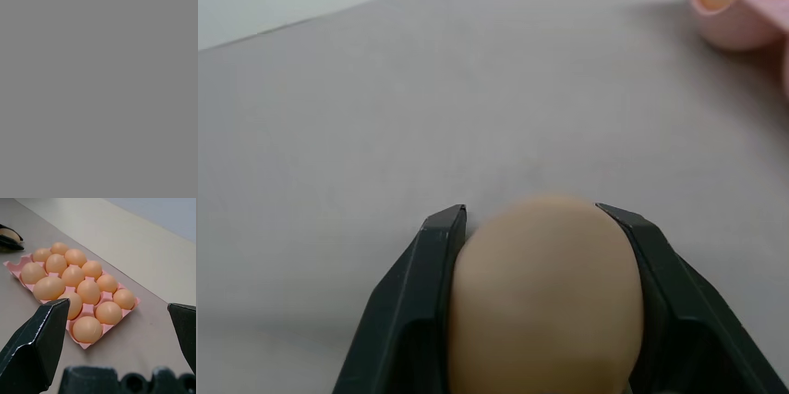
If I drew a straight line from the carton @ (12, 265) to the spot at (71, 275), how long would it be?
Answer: 12.2 centimetres.
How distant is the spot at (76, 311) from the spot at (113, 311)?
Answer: 5.5 centimetres.
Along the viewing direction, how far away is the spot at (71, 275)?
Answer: 28.0 centimetres.
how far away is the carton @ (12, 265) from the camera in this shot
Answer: 31.2 centimetres.
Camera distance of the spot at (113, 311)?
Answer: 24.1 centimetres.
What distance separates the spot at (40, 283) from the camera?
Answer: 25.6 centimetres.
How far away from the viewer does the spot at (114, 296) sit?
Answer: 27.4 centimetres.
